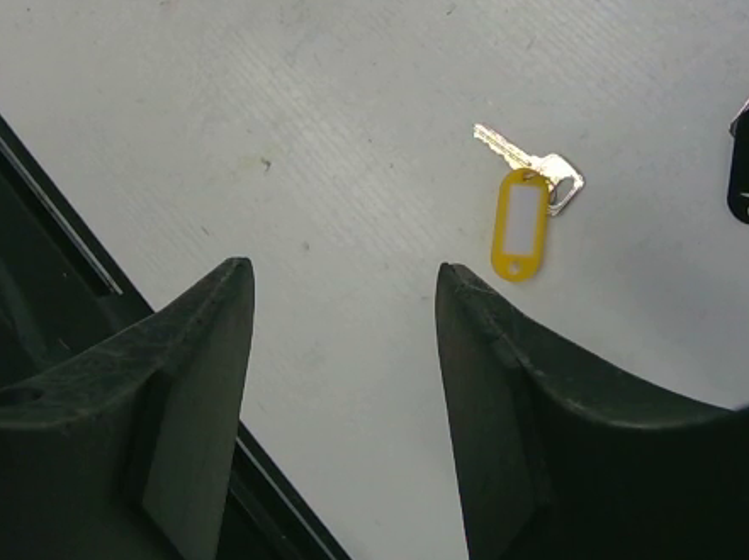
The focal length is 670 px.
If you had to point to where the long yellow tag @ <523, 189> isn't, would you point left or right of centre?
left

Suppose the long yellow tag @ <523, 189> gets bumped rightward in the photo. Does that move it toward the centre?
no

